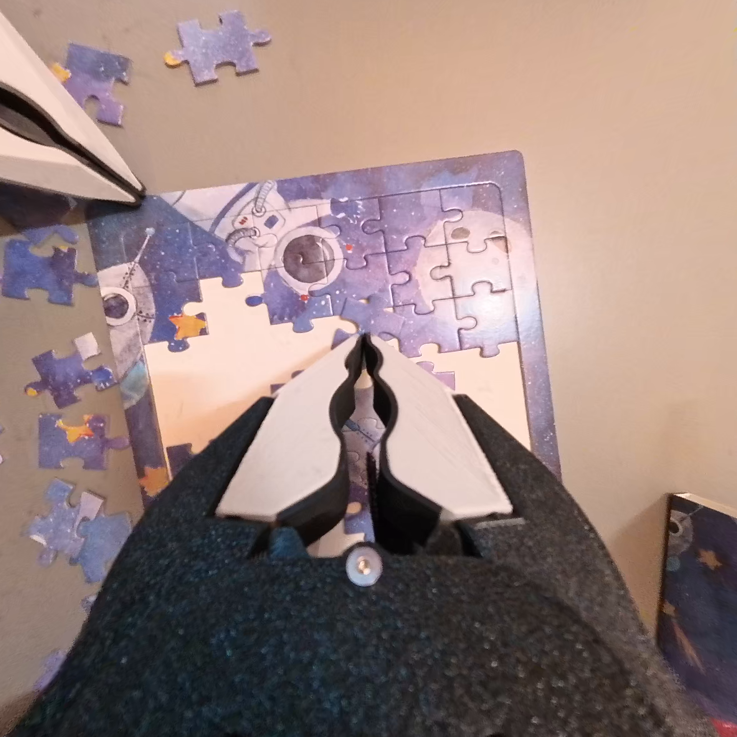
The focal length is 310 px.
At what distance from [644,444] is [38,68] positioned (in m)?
0.313

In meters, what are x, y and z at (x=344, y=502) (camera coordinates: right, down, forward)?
(-0.006, 0.033, 0.075)

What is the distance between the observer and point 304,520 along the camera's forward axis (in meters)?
0.068

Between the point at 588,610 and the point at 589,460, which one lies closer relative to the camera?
the point at 588,610

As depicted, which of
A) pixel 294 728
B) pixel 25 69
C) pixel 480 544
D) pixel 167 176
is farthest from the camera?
pixel 167 176

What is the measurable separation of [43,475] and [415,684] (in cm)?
20.1

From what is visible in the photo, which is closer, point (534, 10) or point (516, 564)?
point (516, 564)

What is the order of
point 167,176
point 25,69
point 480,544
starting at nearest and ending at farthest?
1. point 480,544
2. point 25,69
3. point 167,176

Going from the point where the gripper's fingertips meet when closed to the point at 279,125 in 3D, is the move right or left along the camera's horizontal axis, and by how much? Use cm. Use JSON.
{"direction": "left", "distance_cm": 4.3}

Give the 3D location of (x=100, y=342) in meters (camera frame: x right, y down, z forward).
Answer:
(-0.130, -0.013, 0.150)

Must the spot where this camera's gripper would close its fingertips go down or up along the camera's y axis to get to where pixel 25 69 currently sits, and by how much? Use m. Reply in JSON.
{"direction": "up", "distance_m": 0.088}

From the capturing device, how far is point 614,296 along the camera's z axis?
16.5 cm

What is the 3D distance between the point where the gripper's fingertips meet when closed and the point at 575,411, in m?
0.119

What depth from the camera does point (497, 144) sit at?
0.517 ft

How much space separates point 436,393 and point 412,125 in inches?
5.59

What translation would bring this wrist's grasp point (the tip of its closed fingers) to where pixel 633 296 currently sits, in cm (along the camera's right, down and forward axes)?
(14.3, -2.3, 1.3)

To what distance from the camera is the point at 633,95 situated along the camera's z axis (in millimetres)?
160

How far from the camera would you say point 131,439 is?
0.502 feet

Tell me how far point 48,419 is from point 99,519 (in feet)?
0.179

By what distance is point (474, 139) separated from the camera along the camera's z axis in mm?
157

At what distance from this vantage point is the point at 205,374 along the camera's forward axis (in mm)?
154

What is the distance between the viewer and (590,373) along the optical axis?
16.6cm

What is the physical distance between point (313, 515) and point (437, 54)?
21.2cm

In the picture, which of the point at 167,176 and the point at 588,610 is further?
the point at 167,176

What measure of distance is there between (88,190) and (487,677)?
0.197 metres

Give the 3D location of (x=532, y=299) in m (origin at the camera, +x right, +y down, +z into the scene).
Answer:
(0.086, -0.036, 0.162)

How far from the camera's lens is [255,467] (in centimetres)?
7.3
